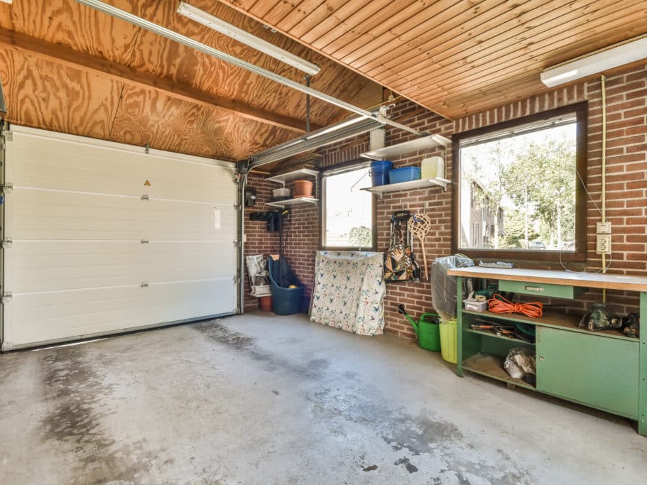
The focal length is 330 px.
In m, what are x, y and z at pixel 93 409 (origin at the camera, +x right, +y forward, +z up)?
(-1.83, 2.66, -1.33)

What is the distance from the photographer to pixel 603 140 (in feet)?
9.69

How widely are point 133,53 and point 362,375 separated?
4.00 metres

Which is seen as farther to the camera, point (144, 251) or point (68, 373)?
point (144, 251)

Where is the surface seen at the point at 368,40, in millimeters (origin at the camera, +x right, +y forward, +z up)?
(344, 2519, 1522)

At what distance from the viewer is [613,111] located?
2.92m

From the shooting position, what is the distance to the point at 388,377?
326cm

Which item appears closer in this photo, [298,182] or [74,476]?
[74,476]

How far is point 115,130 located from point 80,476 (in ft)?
13.4

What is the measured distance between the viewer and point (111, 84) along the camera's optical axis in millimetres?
3752

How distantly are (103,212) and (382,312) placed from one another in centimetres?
414

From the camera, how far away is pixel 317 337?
4.59 metres

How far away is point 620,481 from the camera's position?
1.85 m

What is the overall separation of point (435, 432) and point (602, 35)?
3.08 metres

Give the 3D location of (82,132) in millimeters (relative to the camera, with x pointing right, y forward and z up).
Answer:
(-3176, 4419, 1452)

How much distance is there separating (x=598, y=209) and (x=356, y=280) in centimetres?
298

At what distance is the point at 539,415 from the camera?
2.55 m

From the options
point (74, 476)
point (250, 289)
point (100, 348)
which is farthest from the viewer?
point (250, 289)

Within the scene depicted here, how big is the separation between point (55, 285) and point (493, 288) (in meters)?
5.29

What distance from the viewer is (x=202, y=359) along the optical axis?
12.4ft

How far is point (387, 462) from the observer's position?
2016 millimetres

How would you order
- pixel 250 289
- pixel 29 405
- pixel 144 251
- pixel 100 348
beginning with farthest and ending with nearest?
pixel 250 289, pixel 144 251, pixel 100 348, pixel 29 405
